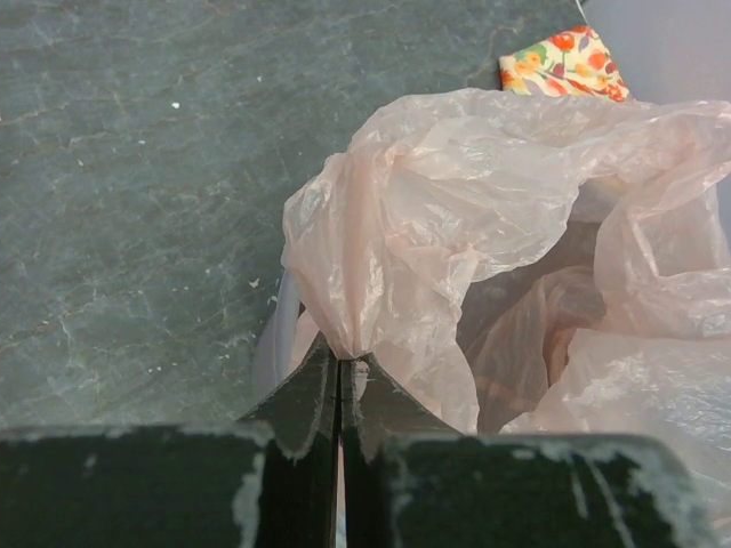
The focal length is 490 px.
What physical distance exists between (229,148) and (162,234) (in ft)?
0.378

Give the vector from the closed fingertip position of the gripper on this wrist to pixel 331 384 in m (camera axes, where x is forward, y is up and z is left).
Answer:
(-0.049, -0.003, -0.001)

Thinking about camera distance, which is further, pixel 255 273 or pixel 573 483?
pixel 255 273

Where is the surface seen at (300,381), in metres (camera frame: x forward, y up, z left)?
(0.098, -0.022, 0.013)

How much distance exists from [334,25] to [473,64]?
19.5cm

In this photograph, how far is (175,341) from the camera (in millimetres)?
445

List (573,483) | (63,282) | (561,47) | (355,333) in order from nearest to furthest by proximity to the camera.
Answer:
(573,483)
(355,333)
(63,282)
(561,47)

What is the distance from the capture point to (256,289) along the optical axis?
19.04 inches

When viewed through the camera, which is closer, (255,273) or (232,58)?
(255,273)

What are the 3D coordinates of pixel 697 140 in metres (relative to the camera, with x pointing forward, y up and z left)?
(0.201, 0.053, -0.132)

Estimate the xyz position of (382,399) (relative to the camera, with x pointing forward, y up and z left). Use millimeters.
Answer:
(90, -23, -3)

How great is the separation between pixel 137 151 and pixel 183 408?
0.824ft

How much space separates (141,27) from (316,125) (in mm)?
208

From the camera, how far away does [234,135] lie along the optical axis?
1.690 ft

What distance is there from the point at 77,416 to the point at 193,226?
0.196 metres

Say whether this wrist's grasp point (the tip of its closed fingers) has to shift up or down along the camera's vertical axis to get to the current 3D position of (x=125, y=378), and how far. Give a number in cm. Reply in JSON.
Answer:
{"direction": "down", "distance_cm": 7.3}

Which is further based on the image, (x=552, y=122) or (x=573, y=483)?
(x=552, y=122)

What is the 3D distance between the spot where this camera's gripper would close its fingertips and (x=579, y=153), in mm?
120

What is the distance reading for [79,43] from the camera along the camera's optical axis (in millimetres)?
479

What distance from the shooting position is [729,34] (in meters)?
0.646

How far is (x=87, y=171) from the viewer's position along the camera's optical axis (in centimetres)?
45.3

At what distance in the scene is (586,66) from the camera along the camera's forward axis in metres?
0.716

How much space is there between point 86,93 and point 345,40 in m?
0.299

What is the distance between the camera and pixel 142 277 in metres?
0.448

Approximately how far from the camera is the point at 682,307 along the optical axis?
0.219m

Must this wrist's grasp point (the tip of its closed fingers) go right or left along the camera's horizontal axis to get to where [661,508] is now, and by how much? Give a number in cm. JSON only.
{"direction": "right", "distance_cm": 2.6}

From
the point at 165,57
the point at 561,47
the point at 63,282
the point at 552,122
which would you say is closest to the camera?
the point at 552,122
